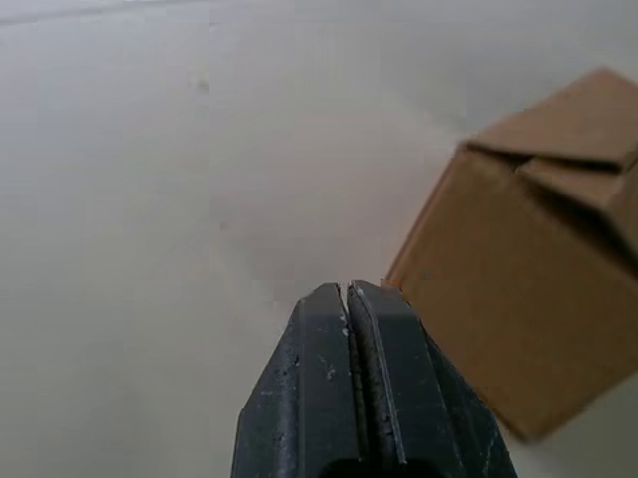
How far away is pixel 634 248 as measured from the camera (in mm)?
120

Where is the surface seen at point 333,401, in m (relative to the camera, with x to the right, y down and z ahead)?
(0.002, 0.019, 0.063)

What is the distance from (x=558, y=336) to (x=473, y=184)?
0.045 metres

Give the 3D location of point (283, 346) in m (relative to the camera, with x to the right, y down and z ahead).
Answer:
(-0.005, 0.015, 0.075)

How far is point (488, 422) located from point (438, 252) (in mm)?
86

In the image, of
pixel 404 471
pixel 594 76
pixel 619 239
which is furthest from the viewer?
pixel 594 76

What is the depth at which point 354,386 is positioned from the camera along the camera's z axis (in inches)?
2.61

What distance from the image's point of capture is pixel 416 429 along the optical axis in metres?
0.059

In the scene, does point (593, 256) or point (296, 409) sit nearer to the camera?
point (296, 409)

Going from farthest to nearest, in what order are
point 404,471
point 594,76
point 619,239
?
point 594,76 > point 619,239 > point 404,471

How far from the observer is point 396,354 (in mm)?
67

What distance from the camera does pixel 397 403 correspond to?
0.061 meters

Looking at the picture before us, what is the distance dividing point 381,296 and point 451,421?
0.024 metres

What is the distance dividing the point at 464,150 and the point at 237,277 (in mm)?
74

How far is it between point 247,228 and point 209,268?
0.023 meters

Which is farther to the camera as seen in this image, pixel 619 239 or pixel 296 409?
pixel 619 239

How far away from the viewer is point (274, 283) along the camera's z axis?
162mm

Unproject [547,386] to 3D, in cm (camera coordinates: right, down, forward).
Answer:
(6.0, 3.9, 14.0)

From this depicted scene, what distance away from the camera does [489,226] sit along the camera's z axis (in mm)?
136

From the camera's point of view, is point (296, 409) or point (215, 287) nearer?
point (296, 409)

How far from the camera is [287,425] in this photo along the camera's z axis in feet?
0.202

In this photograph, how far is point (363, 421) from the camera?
6.3 centimetres
